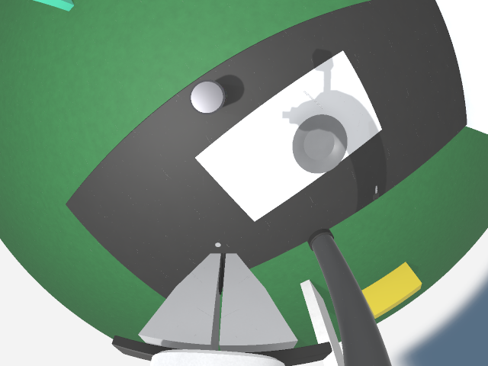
- Please report the left/right offset of the can @ <207, 97> from the gripper. Roughly is fine.
- 42mm left
- Please report the left/right offset of the drill bit @ <313, 99> from the gripper. Roughly is fine.
- 197mm right
- Please report the left/right offset of the point at <245, 194> from the gripper. Roughly is fine.
- 29mm right
- Please report the left/right offset of the point at <216, 119> from the gripper. Roughly is fine.
- 41mm left
- Please report the left/right offset of the point at <261, 101> from the gripper. Roughly is fine.
- 69mm right
- Tell me how much farther the gripper must advance to line up with the can @ <207, 97>. Roughly is fine.
- 270mm
